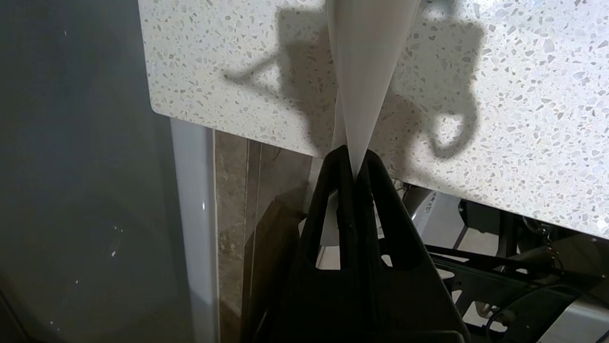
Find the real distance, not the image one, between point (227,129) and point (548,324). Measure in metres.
roughly 0.406 metres
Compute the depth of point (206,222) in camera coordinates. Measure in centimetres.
roughly 73.2 centimetres
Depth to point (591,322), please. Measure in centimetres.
roughly 36.1 centimetres
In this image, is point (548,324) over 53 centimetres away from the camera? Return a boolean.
false
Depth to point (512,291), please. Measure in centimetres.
roughly 38.3 centimetres
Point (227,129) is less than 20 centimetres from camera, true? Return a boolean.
false
